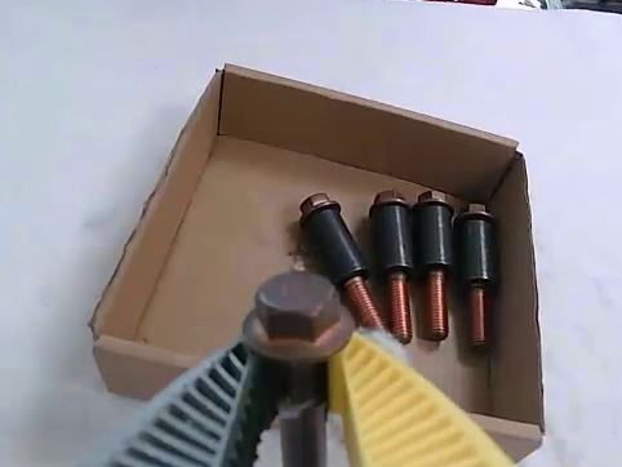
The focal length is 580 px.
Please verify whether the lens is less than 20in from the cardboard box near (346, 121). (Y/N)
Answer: Y.
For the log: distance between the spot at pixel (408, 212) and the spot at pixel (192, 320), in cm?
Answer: 11.0cm.
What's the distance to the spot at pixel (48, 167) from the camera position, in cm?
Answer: 27.5cm.
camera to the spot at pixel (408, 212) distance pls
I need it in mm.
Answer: 274mm.
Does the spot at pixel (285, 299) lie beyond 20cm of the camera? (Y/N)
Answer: N.
